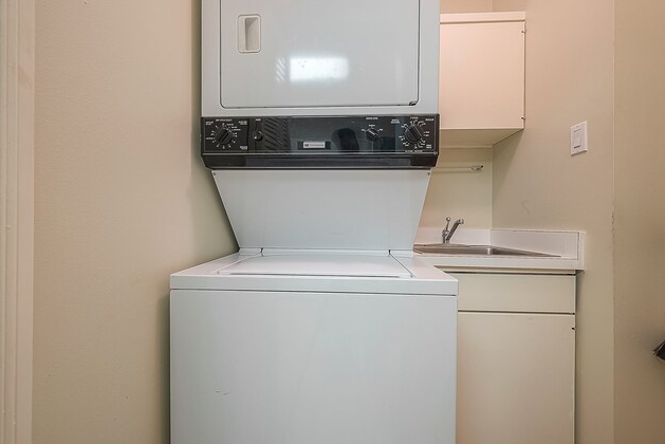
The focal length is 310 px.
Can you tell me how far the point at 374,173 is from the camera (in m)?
1.13

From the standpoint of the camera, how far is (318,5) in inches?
41.8

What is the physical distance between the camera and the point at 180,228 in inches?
37.5

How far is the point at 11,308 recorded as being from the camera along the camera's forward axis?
465 mm

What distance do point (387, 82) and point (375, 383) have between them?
909mm

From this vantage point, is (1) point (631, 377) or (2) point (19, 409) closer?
(2) point (19, 409)

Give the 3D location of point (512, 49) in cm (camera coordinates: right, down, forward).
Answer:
(92, -89, 161)

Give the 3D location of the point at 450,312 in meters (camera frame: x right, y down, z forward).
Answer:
(0.28, 0.22, 0.76)

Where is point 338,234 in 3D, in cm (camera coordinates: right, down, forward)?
(3, 5, 127)

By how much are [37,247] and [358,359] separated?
2.22ft

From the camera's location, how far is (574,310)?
1219 millimetres

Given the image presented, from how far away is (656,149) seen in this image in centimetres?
106

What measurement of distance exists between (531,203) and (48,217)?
181cm

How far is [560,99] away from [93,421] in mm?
1851

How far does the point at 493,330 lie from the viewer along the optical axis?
125cm

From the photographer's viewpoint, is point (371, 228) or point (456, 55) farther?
point (456, 55)

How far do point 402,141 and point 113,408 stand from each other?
3.40 ft

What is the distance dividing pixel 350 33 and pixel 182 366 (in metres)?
1.13

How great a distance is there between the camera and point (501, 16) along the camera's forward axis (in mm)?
1612

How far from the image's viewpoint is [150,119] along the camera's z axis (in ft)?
2.65

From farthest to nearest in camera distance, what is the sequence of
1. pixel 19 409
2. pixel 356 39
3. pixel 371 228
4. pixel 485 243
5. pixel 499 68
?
pixel 485 243 > pixel 499 68 > pixel 371 228 > pixel 356 39 > pixel 19 409

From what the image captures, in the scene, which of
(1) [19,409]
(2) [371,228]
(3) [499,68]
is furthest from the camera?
(3) [499,68]

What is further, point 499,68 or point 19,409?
point 499,68
